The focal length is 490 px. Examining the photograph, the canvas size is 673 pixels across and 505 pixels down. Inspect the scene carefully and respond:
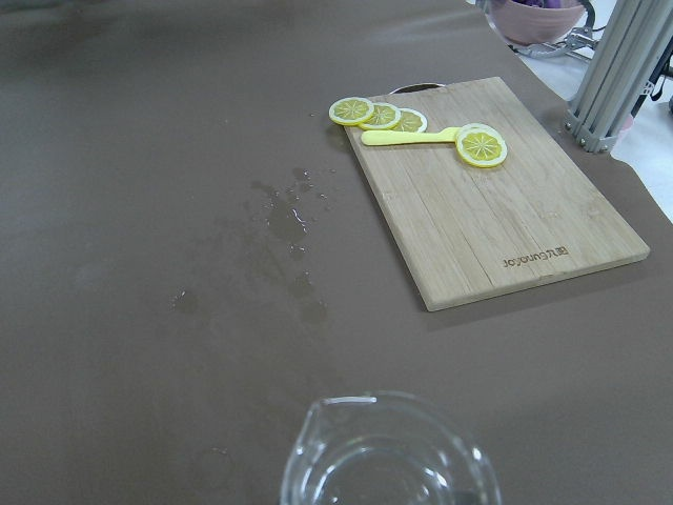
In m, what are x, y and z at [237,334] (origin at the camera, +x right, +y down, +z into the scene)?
(-0.092, 0.076, 0.444)

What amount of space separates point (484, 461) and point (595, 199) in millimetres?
320

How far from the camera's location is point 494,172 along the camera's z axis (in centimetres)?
56.1

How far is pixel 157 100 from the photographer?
67.4cm

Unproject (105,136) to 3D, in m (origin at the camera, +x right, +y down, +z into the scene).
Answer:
(-0.298, -0.147, 0.623)

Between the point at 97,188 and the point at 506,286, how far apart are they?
46.2cm

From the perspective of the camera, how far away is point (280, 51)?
0.761 meters

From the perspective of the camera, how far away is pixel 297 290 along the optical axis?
474 millimetres

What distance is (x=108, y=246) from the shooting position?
508mm

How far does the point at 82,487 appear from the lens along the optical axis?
14.21 inches

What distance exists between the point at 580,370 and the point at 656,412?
0.210 feet

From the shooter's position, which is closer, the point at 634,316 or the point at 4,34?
the point at 634,316

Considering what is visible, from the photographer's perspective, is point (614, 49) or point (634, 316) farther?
point (614, 49)

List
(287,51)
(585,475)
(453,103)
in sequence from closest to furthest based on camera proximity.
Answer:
(585,475) → (453,103) → (287,51)

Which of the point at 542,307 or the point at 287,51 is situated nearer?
the point at 542,307

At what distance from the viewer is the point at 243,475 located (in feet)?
1.208

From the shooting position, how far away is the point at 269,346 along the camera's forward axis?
436 mm

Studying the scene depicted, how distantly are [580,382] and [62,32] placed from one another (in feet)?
2.935

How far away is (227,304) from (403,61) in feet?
1.594

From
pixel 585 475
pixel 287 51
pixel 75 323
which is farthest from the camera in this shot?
pixel 287 51

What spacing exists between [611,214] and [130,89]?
2.100 ft

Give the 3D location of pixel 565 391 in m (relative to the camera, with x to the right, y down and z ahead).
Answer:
(0.193, 0.120, 0.412)

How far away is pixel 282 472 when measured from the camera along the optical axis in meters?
0.370
